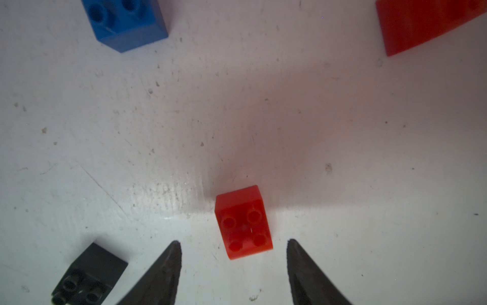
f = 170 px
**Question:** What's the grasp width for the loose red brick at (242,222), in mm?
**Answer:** 30 mm

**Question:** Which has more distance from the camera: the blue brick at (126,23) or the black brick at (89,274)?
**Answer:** The black brick

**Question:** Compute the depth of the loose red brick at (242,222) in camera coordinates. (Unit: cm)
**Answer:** 10.9 cm

